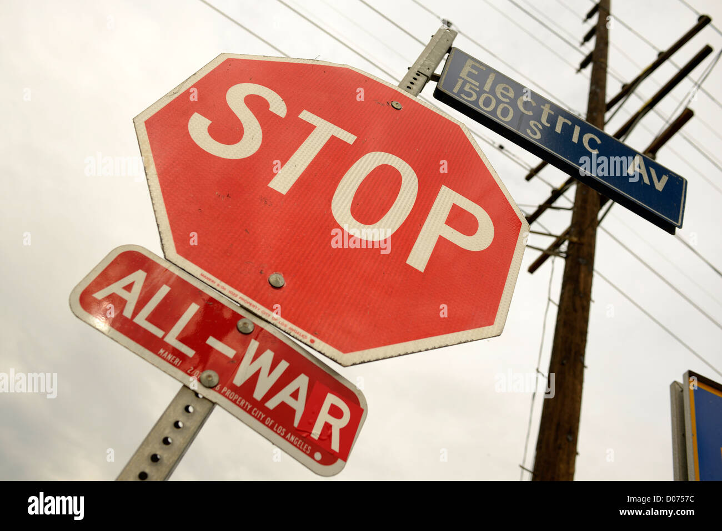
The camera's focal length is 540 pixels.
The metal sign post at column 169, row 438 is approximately 4.8 centimetres in width.
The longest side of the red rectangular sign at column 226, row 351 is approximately 39.7 centimetres.
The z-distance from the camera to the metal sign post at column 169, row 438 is 63.3 centimetres.
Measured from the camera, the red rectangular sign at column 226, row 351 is 68.8 centimetres away.
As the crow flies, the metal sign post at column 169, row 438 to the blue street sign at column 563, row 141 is 109.2 centimetres.
